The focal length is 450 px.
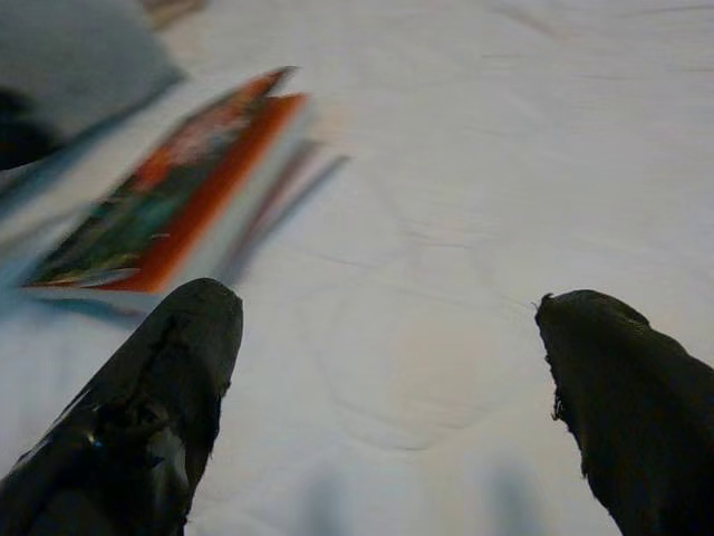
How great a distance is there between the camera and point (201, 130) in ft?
1.086

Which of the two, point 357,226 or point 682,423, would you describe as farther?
point 357,226

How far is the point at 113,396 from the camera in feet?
0.199

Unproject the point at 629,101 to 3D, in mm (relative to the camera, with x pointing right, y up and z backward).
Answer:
(234, 141, -389)

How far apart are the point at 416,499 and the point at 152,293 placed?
0.529 feet

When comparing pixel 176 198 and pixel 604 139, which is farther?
pixel 604 139

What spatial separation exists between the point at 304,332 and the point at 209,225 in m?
0.082

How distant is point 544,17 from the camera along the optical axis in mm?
520

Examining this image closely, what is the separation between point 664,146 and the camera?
1.129 ft

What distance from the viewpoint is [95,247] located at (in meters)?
0.278

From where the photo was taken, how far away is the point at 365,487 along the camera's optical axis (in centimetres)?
21.2

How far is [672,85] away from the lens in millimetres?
398

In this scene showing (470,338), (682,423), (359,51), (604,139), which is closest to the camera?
(682,423)

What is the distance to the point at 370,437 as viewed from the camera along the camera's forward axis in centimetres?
22.4

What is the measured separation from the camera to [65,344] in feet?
0.917

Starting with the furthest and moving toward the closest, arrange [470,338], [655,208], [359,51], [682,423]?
[359,51]
[655,208]
[470,338]
[682,423]

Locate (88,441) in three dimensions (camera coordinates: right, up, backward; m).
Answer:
(-0.033, -0.021, -0.055)

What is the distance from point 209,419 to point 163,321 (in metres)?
0.019

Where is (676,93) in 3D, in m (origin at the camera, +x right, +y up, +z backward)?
(0.274, 0.147, -0.389)

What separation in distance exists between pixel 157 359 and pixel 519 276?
0.243m

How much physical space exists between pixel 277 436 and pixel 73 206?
26.1 cm

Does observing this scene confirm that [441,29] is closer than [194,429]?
No

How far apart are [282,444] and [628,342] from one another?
19.0 centimetres
